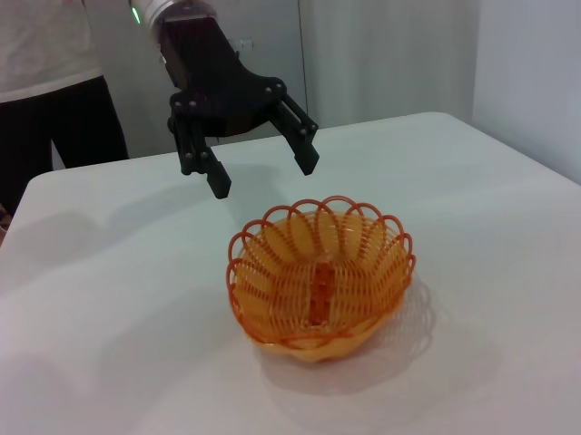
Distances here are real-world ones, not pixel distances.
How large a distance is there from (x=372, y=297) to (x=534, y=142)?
404mm

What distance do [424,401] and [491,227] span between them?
9.78 inches

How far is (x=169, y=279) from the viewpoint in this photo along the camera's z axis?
19.59 inches

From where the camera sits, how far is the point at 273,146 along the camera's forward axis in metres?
0.784

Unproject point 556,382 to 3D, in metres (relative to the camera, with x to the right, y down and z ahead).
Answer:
(0.172, 0.109, 0.367)

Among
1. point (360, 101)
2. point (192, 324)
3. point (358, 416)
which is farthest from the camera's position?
point (360, 101)

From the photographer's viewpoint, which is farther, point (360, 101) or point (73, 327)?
point (360, 101)

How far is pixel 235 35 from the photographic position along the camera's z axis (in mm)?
1677

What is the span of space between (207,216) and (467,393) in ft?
1.118

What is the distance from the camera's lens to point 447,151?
0.732 m

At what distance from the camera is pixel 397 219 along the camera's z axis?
0.520m

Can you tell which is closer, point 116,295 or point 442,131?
point 116,295

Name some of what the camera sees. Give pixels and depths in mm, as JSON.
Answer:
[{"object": "basket", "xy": [318, 282], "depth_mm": 459}]

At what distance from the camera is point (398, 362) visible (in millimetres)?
391

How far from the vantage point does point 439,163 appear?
696mm

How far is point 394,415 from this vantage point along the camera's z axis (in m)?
0.350

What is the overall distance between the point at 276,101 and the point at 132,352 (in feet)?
0.706

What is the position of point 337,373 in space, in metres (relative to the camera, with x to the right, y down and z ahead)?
(0.028, 0.108, 0.384)
